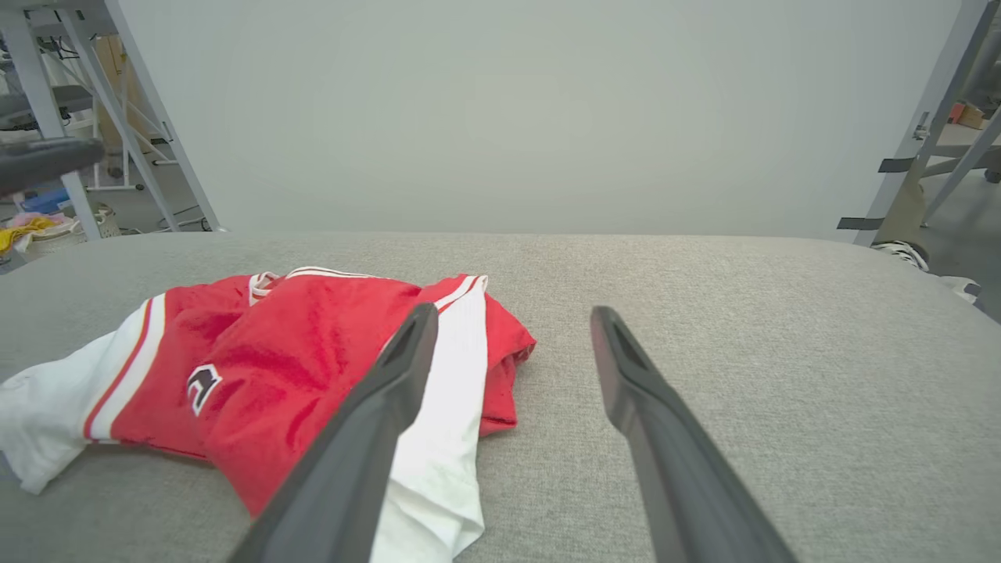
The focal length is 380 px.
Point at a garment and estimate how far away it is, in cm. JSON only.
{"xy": [217, 381], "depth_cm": 18.0}
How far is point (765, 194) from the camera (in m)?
0.573
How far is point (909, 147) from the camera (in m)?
0.504
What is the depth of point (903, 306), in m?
0.294
